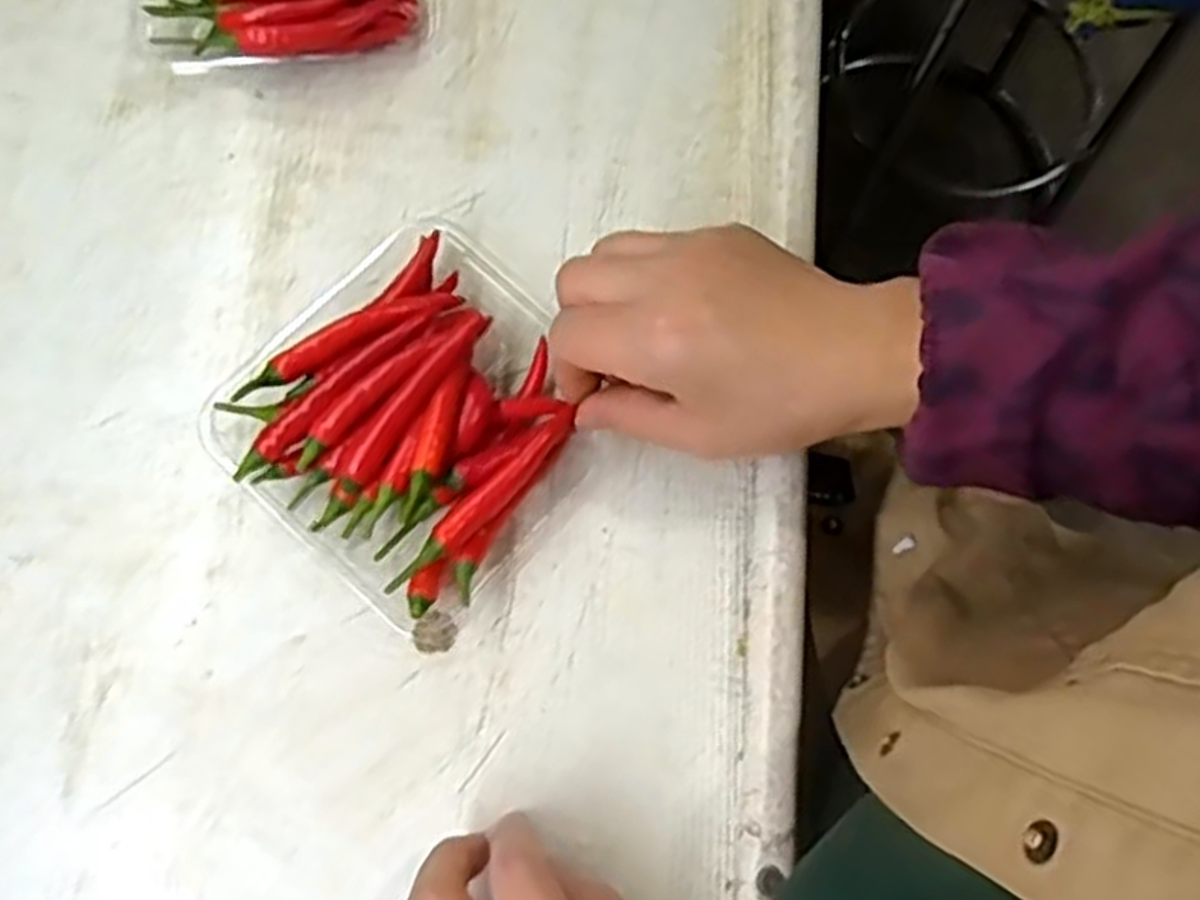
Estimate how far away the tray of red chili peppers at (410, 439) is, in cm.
38.8
